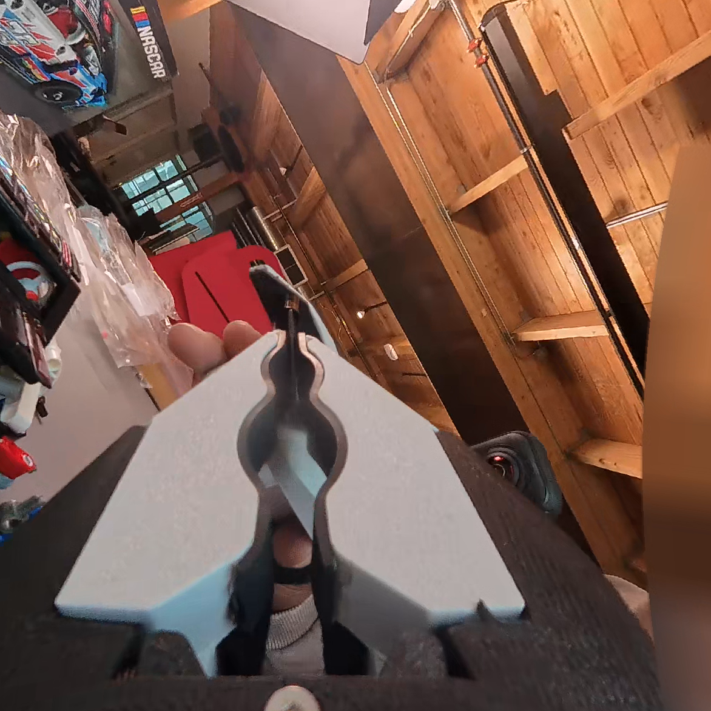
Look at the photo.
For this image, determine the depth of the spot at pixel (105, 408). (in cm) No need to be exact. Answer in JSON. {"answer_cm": 41}
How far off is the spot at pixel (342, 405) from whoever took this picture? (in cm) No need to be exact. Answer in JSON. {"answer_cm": 10}
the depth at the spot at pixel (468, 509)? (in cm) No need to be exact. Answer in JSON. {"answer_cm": 8}
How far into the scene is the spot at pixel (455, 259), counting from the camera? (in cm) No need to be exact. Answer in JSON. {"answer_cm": 444}
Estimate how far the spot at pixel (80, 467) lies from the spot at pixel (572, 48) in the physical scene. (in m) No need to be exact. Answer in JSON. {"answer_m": 3.57}
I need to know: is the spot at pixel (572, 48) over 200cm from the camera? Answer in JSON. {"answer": true}
